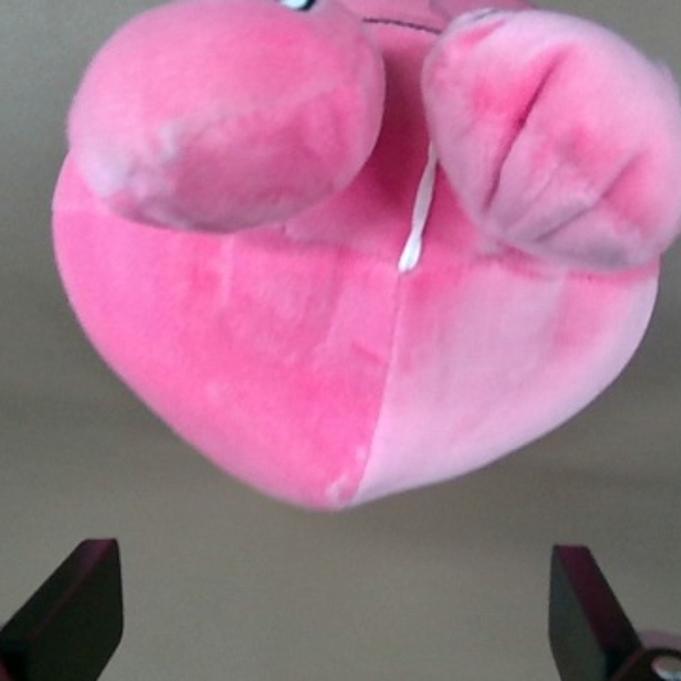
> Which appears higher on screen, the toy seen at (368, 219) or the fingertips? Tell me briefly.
The toy seen at (368, 219) is higher in the photo.
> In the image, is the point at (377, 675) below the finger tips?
Yes.
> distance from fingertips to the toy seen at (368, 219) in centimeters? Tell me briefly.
Distance is 7.7 centimeters.
